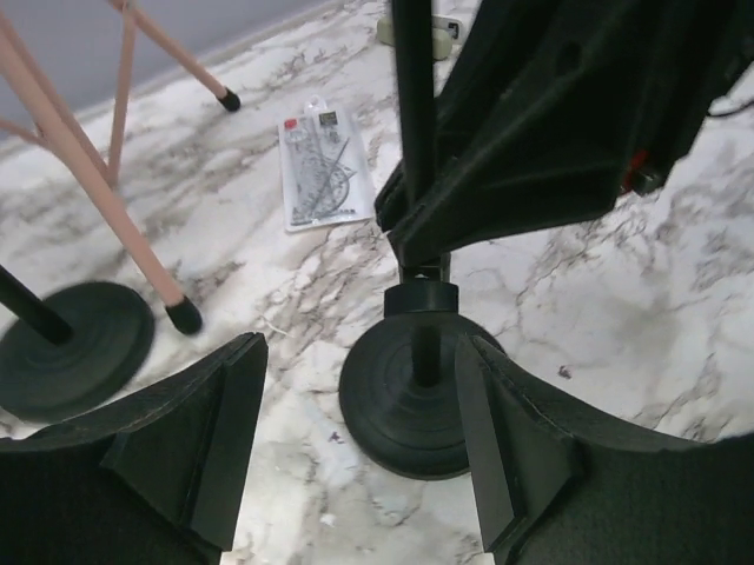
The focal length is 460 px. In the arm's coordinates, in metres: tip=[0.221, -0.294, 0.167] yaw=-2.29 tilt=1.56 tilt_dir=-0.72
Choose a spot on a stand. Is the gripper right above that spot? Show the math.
Stand: at (77, 344)
Spot straight below the gripper: (398, 486)
Error right in the picture ≈ -0.221 m
Error up in the picture ≈ 0.093 m
Picture right, in the arm's axes = (cos(yaw), sin(yaw)) = (cos(-2.29), sin(-2.29)) = (-0.659, -0.752)
Picture up, in the arm's axes = (-sin(yaw), cos(yaw)) = (0.752, -0.659)
Move = error right * picture right + error up * picture up = -0.221 * (-0.659, -0.752) + 0.093 * (0.752, -0.659) = (0.216, 0.105) m
Goal = tip + move = (0.221, -0.294) + (0.216, 0.105) = (0.437, -0.189) m
Distance to move = sqrt(0.216^2 + 0.105^2) = 0.240 m
Lined up (within 0.02 m)? 0.240 >= 0.02, so no
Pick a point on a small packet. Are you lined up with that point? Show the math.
Small packet: at (328, 188)
Spot straight below the gripper: (398, 486)
Error right in the picture ≈ -0.055 m
Error up in the picture ≈ 0.255 m
Picture right, in the arm's axes = (cos(yaw), sin(yaw)) = (cos(-2.29), sin(-2.29)) = (-0.659, -0.752)
Picture up, in the arm's axes = (-sin(yaw), cos(yaw)) = (0.752, -0.659)
Move = error right * picture right + error up * picture up = -0.055 * (-0.659, -0.752) + 0.255 * (0.752, -0.659) = (0.228, -0.127) m
Goal = tip + move = (0.221, -0.294) + (0.228, -0.127) = (0.449, -0.421) m
Distance to move = sqrt(0.228^2 + (-0.127)^2) = 0.261 m
Lined up (within 0.02 m)? 0.261 >= 0.02, so no
